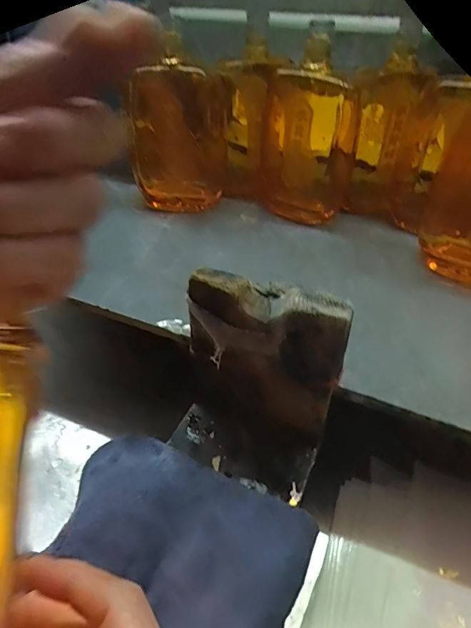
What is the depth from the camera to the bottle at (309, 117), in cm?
49.8
